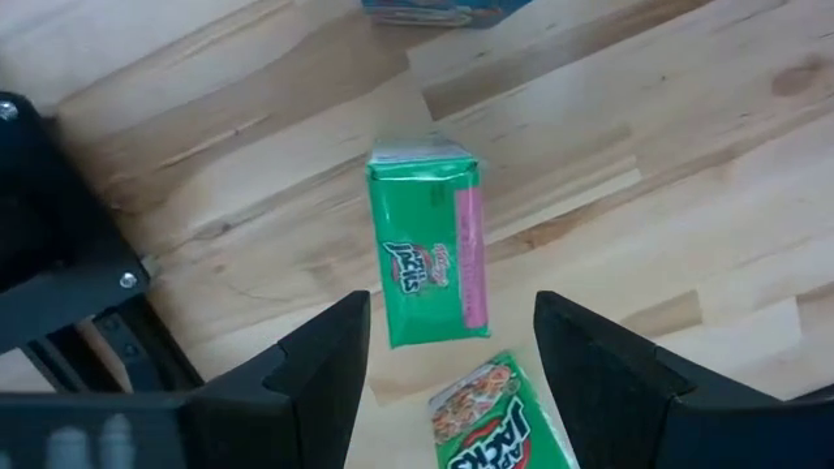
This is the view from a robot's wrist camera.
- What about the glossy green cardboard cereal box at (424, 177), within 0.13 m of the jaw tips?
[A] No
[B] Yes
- B
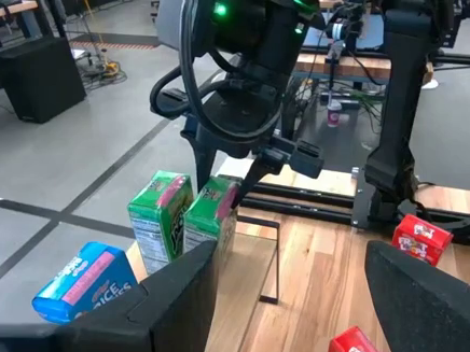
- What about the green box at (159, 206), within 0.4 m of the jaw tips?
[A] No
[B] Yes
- B
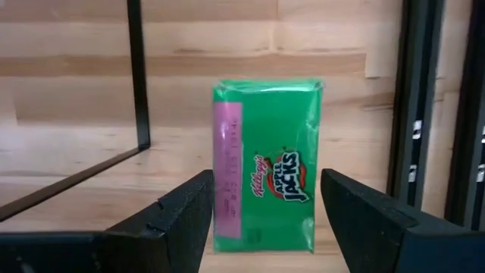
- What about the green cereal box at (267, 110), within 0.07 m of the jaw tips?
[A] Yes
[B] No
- A
